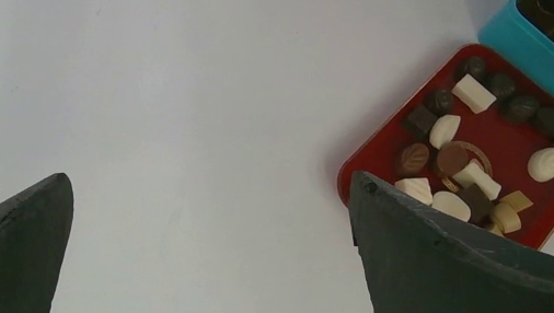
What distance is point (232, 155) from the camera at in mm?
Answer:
435
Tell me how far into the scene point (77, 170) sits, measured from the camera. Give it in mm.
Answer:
403
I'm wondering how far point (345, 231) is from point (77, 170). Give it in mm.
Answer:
245
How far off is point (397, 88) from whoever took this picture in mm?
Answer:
493
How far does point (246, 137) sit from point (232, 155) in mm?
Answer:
23
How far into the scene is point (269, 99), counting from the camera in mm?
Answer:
462
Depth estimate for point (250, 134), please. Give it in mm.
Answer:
445
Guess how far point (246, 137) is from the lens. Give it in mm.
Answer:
444
